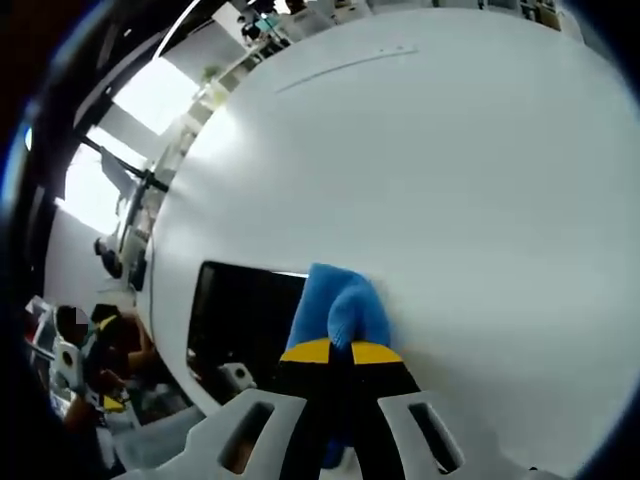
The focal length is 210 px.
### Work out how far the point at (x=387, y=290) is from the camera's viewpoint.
Close to 13.1 cm.

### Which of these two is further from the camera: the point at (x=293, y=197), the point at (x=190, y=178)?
The point at (x=190, y=178), I'd say.

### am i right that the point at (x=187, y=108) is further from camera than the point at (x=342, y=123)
yes

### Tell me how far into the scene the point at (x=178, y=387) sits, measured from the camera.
Around 20.6 cm.

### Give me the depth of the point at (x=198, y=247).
The depth is 27.1 cm.

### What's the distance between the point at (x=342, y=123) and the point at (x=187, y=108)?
My estimate is 477.0 cm.

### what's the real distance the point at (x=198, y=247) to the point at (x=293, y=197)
18.3 cm or so.

